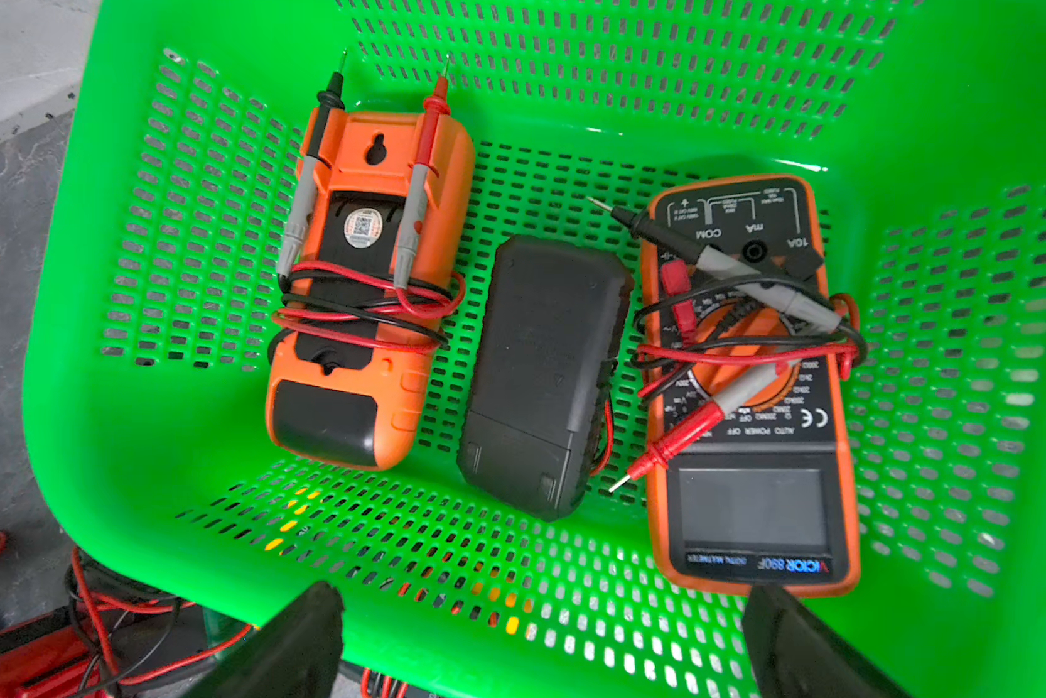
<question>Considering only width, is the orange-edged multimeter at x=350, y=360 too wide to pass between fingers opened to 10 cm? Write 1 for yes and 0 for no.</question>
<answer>0</answer>
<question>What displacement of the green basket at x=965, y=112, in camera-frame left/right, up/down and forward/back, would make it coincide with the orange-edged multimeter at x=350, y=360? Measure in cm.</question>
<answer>left: 25.1 cm, down: 8.8 cm and forward: 3.7 cm</answer>
